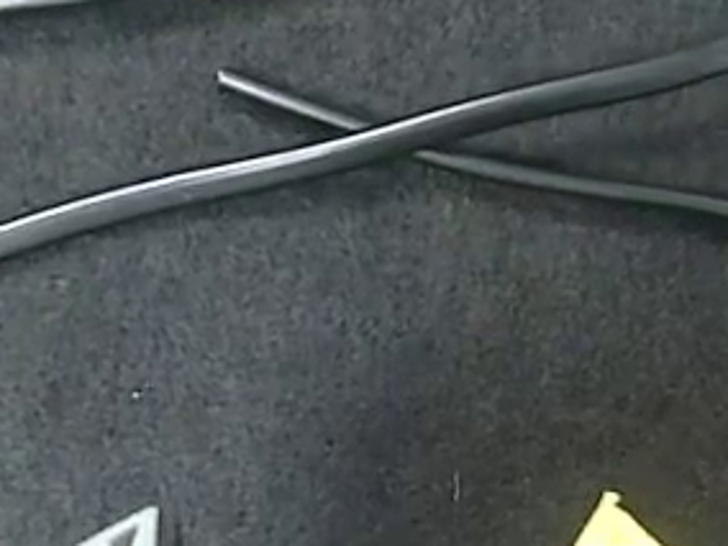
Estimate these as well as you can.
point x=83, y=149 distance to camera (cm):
16.2
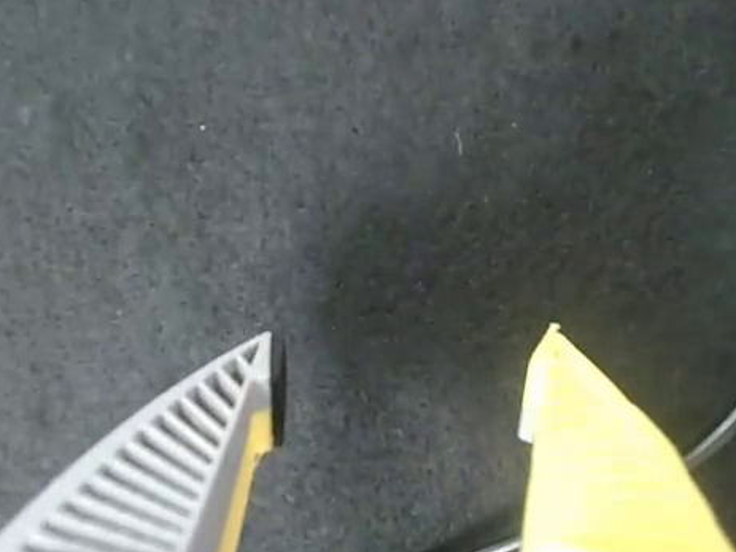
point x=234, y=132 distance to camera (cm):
13.0
